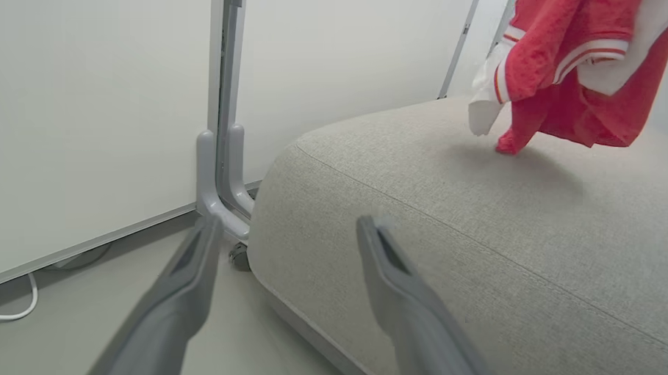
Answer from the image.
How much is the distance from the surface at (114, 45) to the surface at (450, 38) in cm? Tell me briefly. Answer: approx 115.6 cm
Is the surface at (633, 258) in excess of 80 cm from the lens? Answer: no
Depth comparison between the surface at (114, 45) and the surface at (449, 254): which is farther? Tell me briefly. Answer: The surface at (114, 45) lies farther out.
